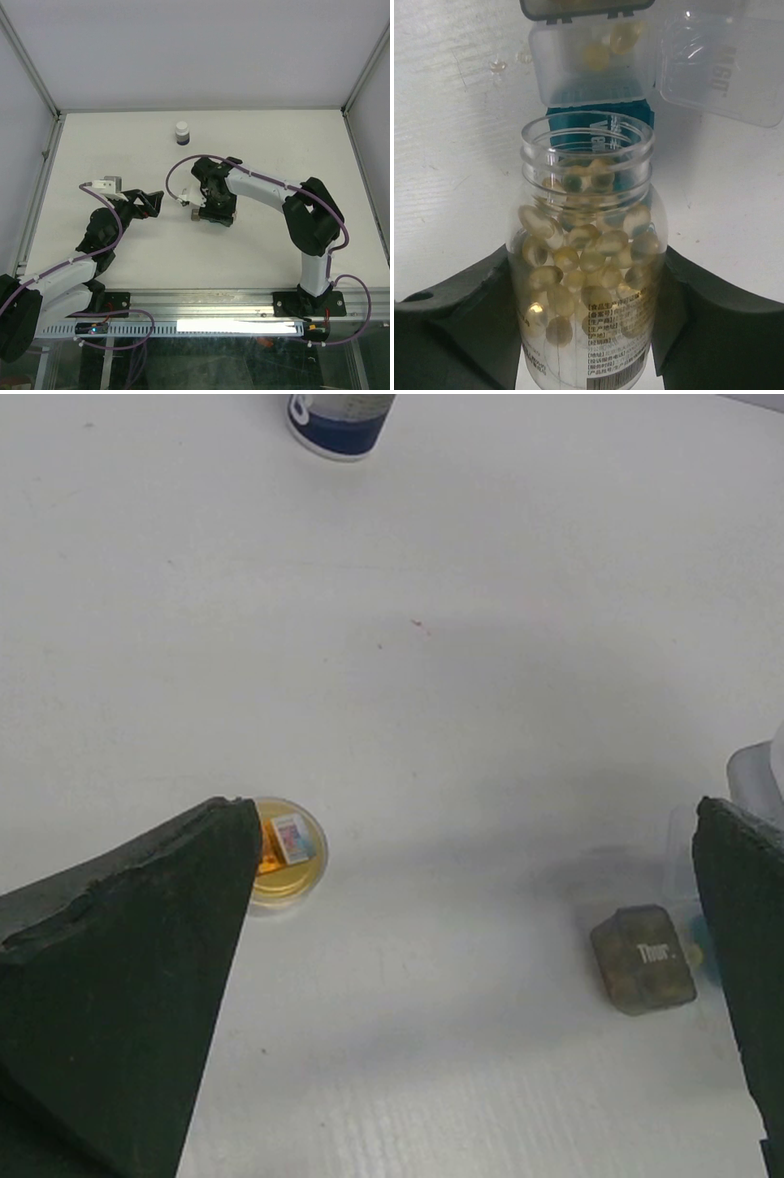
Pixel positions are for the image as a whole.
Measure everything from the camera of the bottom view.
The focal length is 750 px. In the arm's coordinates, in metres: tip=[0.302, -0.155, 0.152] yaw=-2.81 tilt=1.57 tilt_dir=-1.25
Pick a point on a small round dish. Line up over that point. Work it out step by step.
Small round dish: at (282, 850)
Where the gripper would land: (296, 1014)
Error right in the image ≈ -0.016 m
Error up in the image ≈ 0.048 m
Image right, in the arm's axes = (cos(yaw), sin(yaw)) = (cos(-2.81), sin(-2.81)) = (-0.946, -0.326)
Image up, in the arm's axes = (-sin(yaw), cos(yaw)) = (0.326, -0.946)
Move = error right × image right + error up × image up = -0.016 × (-0.946, -0.326) + 0.048 × (0.326, -0.946) = (0.031, -0.040) m
Goal = tip + move = (0.302, -0.155) + (0.031, -0.040) = (0.333, -0.195) m
Distance to move = √(0.031² + (-0.040)²) = 0.051 m
Lined up already (within 0.02 m)? 0.051 ≥ 0.02, so no
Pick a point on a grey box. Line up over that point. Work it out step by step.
Grey box: at (641, 958)
Where the gripper would land: (296, 1014)
Error right in the image ≈ 0.123 m
Error up in the image ≈ 0.033 m
Image right, in the arm's axes = (cos(yaw), sin(yaw)) = (cos(-2.81), sin(-2.81)) = (-0.946, -0.326)
Image up, in the arm's axes = (-sin(yaw), cos(yaw)) = (0.326, -0.946)
Move = error right × image right + error up × image up = 0.123 × (-0.946, -0.326) + 0.033 × (0.326, -0.946) = (-0.106, -0.071) m
Goal = tip + move = (0.302, -0.155) + (-0.106, -0.071) = (0.196, -0.226) m
Distance to move = √((-0.106)² + (-0.071)²) = 0.128 m
Lined up already (within 0.02 m)? 0.128 ≥ 0.02, so no
